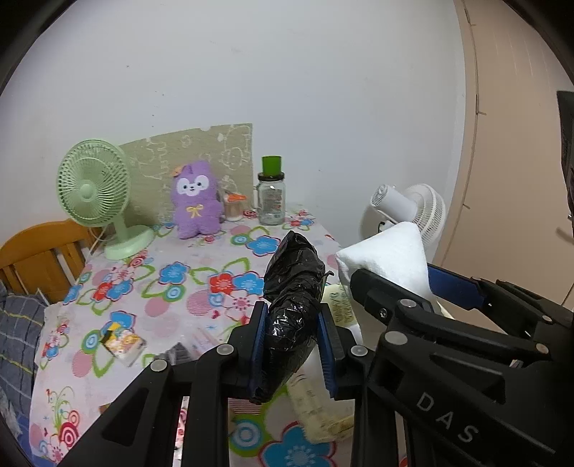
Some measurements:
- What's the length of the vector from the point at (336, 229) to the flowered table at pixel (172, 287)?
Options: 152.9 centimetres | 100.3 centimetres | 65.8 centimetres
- 65.8 centimetres
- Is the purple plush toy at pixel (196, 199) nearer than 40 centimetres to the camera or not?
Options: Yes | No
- No
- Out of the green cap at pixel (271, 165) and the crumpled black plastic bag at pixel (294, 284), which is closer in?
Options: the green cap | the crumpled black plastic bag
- the crumpled black plastic bag
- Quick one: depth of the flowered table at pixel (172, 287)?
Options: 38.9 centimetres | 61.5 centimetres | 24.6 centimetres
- 38.9 centimetres
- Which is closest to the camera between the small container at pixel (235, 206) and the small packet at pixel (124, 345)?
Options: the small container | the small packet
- the small packet
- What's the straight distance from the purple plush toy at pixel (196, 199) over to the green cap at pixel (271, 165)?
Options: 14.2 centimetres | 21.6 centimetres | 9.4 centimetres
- 21.6 centimetres
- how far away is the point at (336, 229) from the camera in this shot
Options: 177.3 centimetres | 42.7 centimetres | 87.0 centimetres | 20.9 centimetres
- 87.0 centimetres
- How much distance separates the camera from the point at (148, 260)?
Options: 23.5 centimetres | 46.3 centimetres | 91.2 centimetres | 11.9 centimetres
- 46.3 centimetres
